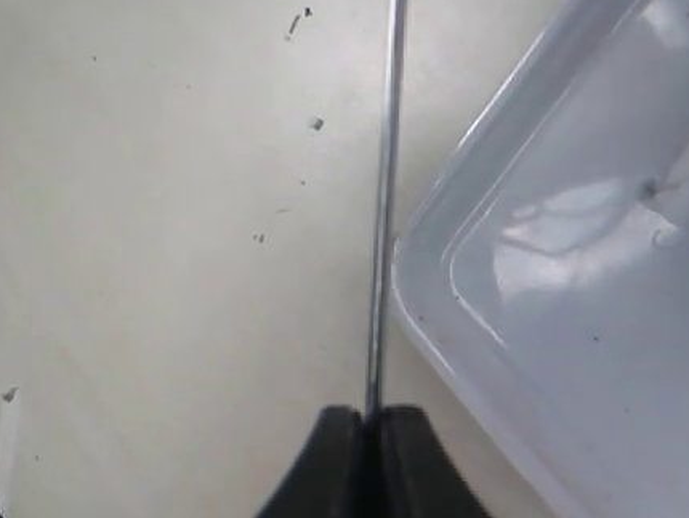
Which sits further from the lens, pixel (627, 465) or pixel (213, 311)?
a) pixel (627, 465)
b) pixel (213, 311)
b

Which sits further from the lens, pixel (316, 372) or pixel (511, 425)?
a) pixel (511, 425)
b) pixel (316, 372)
b

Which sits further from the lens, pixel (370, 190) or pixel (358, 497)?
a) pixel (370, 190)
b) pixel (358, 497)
a

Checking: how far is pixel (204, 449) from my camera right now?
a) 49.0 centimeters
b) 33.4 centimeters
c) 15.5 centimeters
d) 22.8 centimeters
b

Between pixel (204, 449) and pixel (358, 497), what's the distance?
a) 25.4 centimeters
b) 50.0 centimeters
a

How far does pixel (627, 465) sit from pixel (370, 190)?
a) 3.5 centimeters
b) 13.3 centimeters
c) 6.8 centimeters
b

